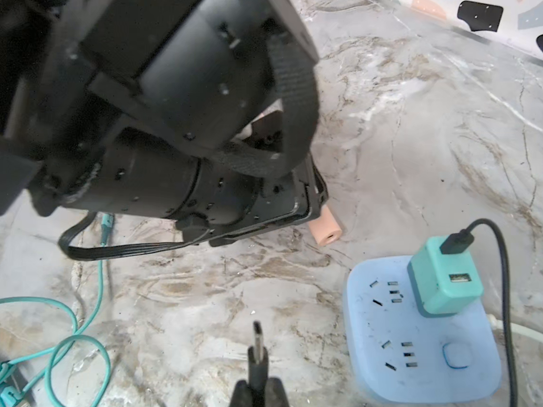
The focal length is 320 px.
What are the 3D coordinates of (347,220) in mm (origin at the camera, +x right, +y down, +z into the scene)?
(72, 16, 312)

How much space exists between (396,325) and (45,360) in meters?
0.286

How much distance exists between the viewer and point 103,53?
0.099 m

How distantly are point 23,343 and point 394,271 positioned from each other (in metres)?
0.320

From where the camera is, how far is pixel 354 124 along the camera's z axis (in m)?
0.374

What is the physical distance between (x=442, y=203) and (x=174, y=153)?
27.1 centimetres

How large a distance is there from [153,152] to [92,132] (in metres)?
0.025

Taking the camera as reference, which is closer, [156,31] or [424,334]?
[156,31]

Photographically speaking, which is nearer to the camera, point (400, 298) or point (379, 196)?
point (400, 298)

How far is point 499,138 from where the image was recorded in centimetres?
35.4

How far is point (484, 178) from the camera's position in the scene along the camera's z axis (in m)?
0.329

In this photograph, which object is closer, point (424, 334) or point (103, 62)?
point (103, 62)

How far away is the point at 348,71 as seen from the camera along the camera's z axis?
16.53 inches

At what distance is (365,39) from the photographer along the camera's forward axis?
1.480 feet

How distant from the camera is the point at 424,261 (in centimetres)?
22.1

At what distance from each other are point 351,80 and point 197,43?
0.347 m

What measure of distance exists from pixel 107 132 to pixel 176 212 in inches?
2.27

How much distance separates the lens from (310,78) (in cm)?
10.6

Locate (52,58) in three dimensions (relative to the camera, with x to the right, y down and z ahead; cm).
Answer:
(-7.5, -4.6, 10.8)

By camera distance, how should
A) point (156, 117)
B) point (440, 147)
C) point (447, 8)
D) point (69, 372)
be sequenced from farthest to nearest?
point (447, 8) > point (440, 147) > point (69, 372) > point (156, 117)

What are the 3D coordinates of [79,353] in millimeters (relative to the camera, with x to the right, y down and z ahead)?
(-163, 119, 262)

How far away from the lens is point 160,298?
28.2cm

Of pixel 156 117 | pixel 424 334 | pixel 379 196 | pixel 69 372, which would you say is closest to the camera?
pixel 156 117
